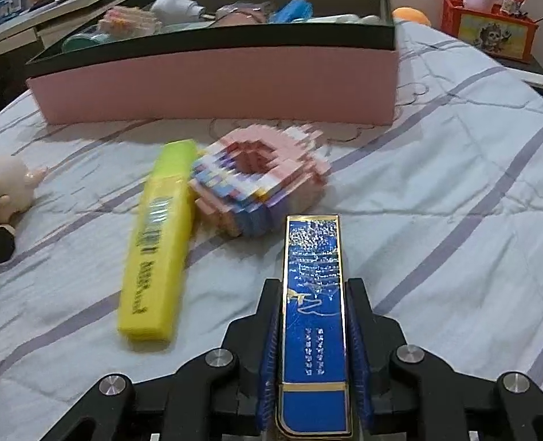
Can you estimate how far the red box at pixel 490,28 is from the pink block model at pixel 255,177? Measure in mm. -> ~1187 mm
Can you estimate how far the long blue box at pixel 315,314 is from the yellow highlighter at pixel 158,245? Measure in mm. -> ~68 mm
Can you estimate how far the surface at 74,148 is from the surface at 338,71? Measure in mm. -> ~179 mm
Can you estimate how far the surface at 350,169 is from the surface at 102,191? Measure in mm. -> ~131 mm
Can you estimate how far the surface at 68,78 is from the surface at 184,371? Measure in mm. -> ~234 mm
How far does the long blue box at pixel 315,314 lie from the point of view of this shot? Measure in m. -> ~0.099 m
